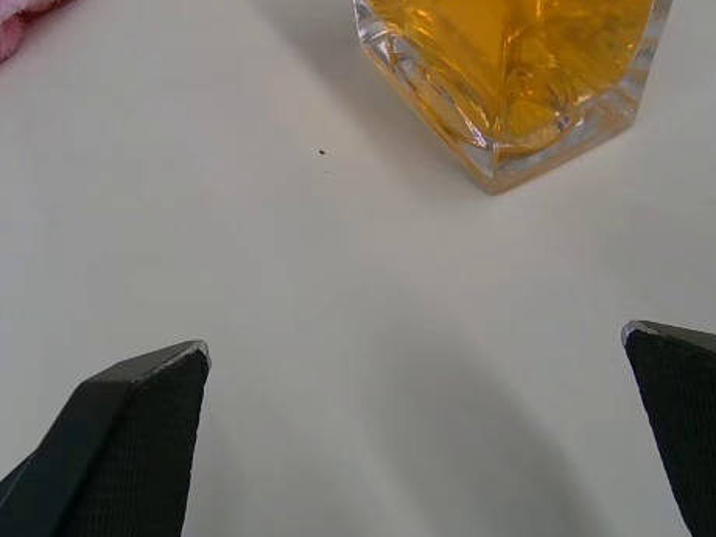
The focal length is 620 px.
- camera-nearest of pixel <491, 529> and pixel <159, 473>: pixel <159, 473>
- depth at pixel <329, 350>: 5.9 inches
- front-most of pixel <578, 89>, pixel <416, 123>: pixel <578, 89>
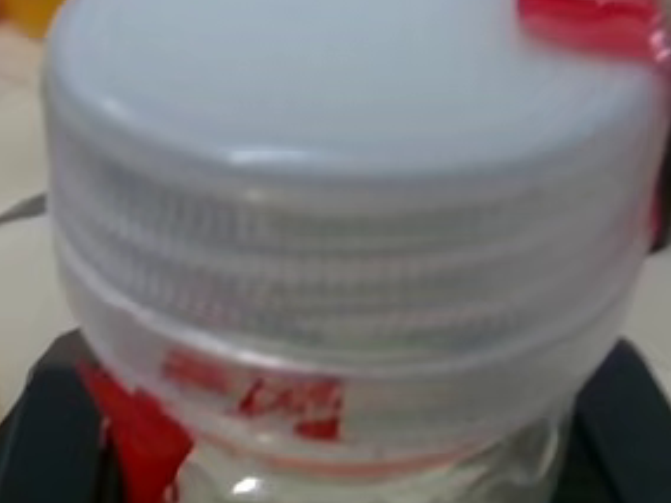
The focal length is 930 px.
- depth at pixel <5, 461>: 2.4 inches
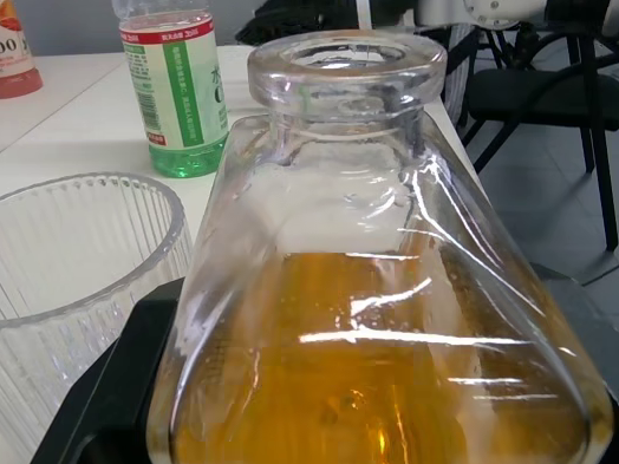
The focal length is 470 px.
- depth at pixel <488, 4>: 14.4 inches
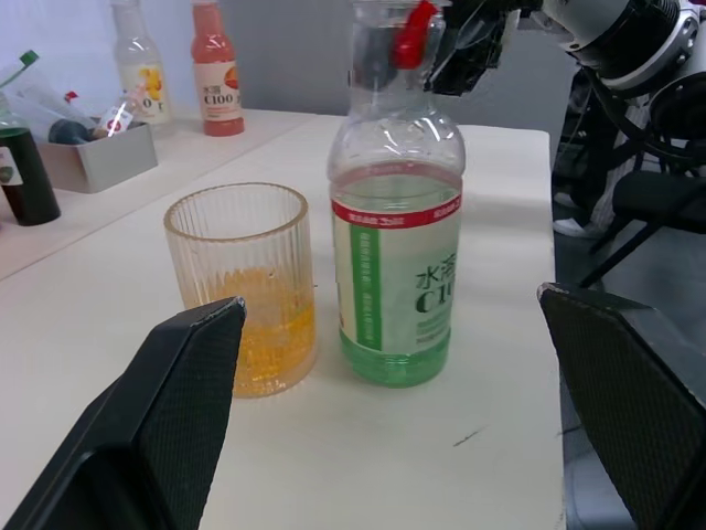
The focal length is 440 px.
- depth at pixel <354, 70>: 7.1 inches
